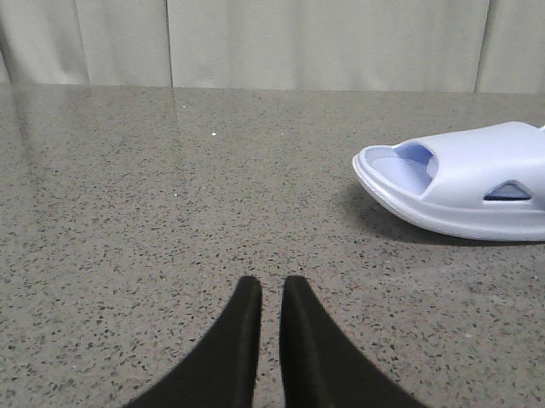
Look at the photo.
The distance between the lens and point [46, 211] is 301 mm.
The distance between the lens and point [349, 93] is 593 mm.
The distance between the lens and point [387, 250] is 262 mm.
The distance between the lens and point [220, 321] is 86 mm.
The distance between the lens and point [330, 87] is 612 mm.
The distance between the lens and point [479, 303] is 223 mm.
